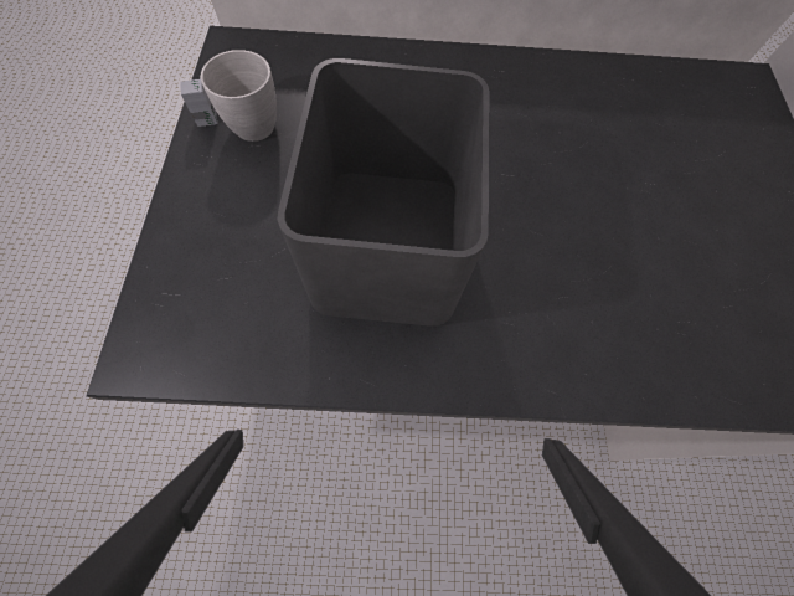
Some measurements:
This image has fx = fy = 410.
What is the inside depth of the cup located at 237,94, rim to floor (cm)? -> 9.5 cm
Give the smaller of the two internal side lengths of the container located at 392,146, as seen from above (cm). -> 18.4 cm
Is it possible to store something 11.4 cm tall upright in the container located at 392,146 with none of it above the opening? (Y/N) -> Y
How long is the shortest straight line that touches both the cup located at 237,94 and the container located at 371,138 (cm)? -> 12.1 cm
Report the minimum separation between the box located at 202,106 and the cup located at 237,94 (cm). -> 1.3 cm
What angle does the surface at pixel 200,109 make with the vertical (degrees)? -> 0°
